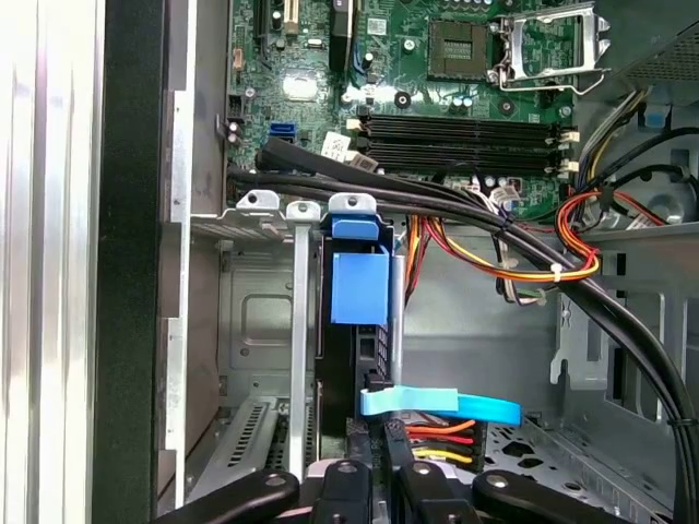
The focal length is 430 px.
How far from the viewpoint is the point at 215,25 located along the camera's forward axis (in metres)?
0.256

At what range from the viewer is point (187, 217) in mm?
145

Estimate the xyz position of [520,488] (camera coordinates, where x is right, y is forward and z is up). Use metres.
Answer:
(0.040, 0.101, -0.052)

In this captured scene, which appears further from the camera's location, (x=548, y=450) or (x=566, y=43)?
(x=566, y=43)

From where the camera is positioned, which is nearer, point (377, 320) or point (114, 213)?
point (114, 213)

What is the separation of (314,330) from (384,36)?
0.233 m

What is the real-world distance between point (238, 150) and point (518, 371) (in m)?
0.258

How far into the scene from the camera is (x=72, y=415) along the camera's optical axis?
0.305 metres

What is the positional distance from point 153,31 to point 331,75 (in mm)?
177

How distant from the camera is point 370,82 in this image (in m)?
0.298

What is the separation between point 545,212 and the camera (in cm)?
30.3

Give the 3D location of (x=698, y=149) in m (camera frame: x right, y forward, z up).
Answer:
(0.264, 0.323, 0.089)

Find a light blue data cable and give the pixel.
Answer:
[442, 405]

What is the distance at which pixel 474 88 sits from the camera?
0.303 meters

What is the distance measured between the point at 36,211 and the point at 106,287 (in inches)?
8.91

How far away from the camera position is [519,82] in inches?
11.94

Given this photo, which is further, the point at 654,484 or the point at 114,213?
the point at 654,484

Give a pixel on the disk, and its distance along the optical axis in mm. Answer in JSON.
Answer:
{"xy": [366, 361], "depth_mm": 162}

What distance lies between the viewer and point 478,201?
27.0 centimetres
